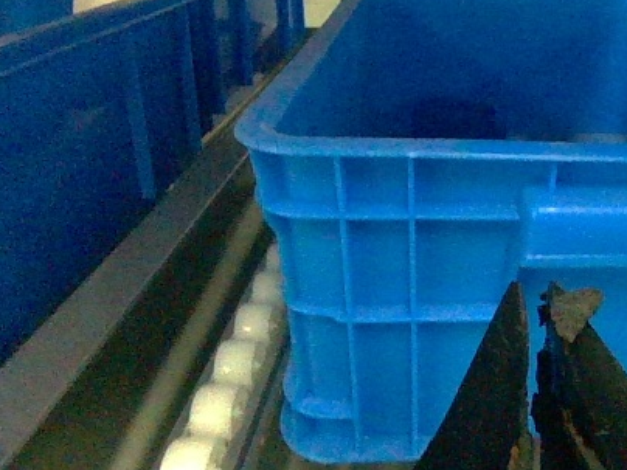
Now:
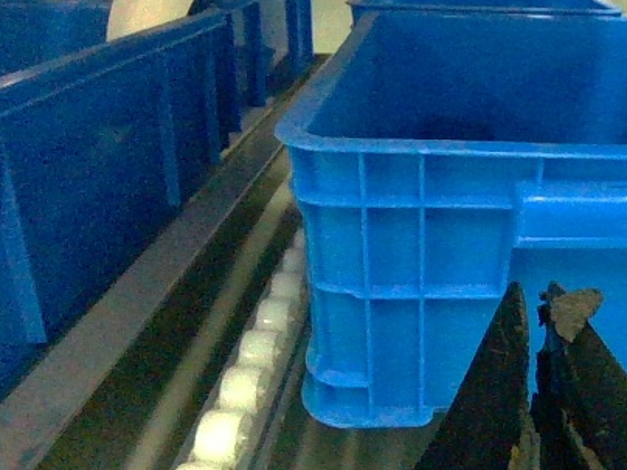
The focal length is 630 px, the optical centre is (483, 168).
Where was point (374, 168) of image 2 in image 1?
[355, 173]
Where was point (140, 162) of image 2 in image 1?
[106, 151]
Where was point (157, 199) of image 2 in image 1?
[128, 191]
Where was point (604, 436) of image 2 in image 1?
on the gripper
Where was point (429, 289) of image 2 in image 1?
[421, 311]
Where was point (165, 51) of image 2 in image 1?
[132, 29]
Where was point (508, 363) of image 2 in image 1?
on the gripper
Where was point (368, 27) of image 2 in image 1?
[357, 0]
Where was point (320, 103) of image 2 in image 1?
[294, 91]
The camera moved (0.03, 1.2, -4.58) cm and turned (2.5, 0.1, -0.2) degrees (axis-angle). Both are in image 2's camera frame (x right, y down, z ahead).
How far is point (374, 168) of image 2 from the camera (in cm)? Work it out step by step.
Match in image 1: (355, 173)
Lens distortion: small
Corrected for the turn = (355, 173) rotated by (-2.5, -0.1, 0.2) degrees = (354, 200)
Shift in y = 200 - 168 = 32 px
Pixels from centre = 200 - 168 = 32 px
Depth = (focal length * move down - pixels from centre * move ahead) / shift = (630 * 1.2 - 32 * (-4.58)) / 32 = (756 - (-146.56)) / 32 = 902.56 / 32 = 28.2 cm
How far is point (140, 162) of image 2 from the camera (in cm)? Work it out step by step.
Match in image 1: (106, 151)
Lens distortion: small
Corrected for the turn = (106, 151) rotated by (-2.5, -0.1, 0.2) degrees = (105, 177)
Shift in x = 105 - 140 = -35 px
Pixels from centre = 105 - 483 = -378 px
Depth = (focal length * move right - pixels from centre * move ahead) / shift = (630 * 0.03 - (-378) * (-4.58)) / (-35) = (18.9 - 1731.24) / (-35) = -1712.34 / (-35) = 48.9 cm
